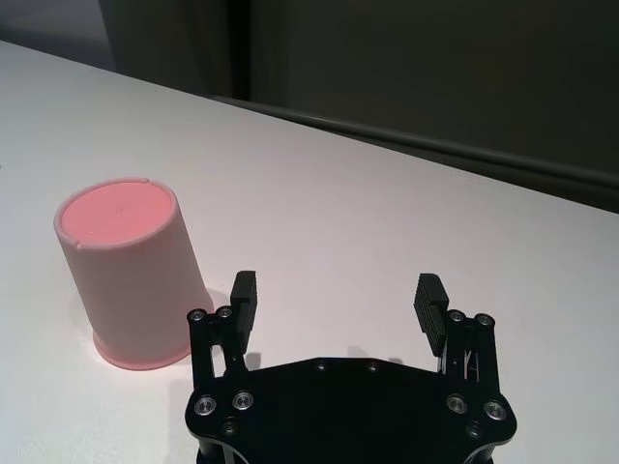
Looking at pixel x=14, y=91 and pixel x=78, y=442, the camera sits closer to pixel x=78, y=442.
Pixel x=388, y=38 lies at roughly 75.6 cm from the camera.
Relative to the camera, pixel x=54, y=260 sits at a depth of 25.9 cm.
